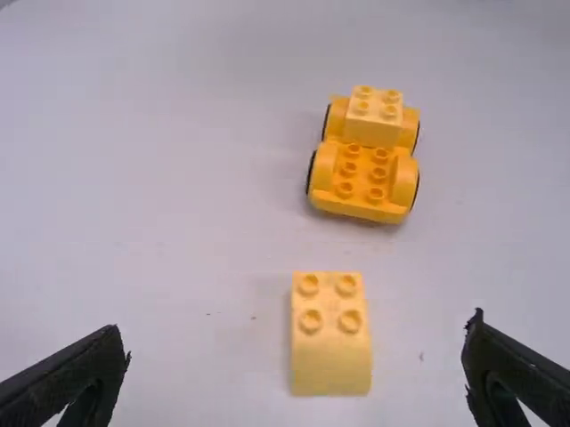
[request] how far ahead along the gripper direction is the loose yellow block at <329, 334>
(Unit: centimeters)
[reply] About 3.9 centimeters.
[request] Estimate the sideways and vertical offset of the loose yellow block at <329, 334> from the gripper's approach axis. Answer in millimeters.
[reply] 15 millimeters to the right, 35 millimeters down.
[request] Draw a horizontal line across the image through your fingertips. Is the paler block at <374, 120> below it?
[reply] No.
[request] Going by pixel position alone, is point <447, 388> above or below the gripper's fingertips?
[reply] Below.
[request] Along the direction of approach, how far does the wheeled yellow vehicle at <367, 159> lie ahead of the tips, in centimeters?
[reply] About 12.8 centimeters.
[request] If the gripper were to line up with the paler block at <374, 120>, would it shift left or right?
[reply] Right.
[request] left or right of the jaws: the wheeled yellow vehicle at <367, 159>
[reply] Right.
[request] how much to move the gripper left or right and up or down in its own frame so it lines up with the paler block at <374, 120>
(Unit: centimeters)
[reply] 4.7 centimeters to the right, 3.4 centimeters up.
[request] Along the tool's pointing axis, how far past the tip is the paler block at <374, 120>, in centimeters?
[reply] About 13.5 centimeters.
